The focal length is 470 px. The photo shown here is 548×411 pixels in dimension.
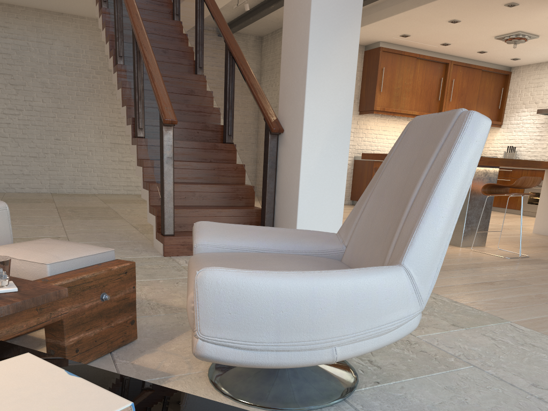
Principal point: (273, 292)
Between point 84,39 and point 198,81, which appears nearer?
point 198,81

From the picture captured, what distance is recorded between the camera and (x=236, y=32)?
8.80 meters

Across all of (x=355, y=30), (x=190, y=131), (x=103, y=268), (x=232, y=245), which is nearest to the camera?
(x=103, y=268)

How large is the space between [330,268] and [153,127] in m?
2.81

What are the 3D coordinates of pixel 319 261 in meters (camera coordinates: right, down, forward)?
(0.19, -0.13, 1.89)

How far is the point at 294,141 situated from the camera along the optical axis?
373 cm

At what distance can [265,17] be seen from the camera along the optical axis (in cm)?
781

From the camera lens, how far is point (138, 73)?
13.9ft

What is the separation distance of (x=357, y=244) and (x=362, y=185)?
7.20 m

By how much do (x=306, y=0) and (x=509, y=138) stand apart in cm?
779

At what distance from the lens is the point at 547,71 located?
28.9ft

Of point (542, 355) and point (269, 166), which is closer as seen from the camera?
point (542, 355)

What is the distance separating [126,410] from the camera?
791mm

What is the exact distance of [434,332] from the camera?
2384 mm

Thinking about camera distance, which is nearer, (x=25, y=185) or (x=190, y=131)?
(x=190, y=131)

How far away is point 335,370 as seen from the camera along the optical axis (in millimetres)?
1789

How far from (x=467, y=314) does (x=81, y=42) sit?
790 cm

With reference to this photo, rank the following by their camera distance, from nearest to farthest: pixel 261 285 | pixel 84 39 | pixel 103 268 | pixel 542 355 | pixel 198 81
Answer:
pixel 261 285, pixel 103 268, pixel 542 355, pixel 198 81, pixel 84 39

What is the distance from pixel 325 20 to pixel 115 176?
19.9 feet

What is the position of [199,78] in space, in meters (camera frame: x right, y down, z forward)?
(-0.86, -2.47, 5.39)

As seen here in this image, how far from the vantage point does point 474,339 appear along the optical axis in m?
2.31

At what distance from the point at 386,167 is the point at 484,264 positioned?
2729 mm

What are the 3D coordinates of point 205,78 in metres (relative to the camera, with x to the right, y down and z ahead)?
(-0.77, -2.43, 5.30)
